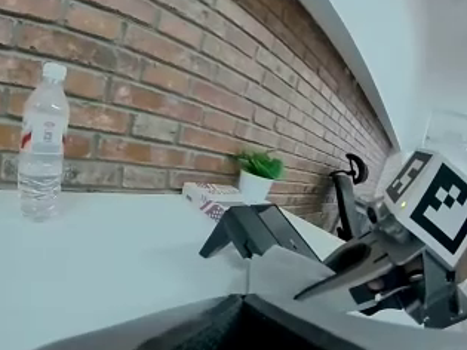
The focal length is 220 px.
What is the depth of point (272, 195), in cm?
93.0
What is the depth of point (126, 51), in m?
0.383
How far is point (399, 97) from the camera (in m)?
1.468
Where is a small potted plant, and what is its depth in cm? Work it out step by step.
Pixel: (260, 168)
Opposite edges: (240, 178), (280, 173)
Size in pixels = sqrt((280 - 240)^2 + (178 - 173)^2) = 40 px
Actual size: about 12.0 cm
Distance from the camera = focal length * actual size / size in pixels = 220 * 12.0 / 40 = 66.0 cm
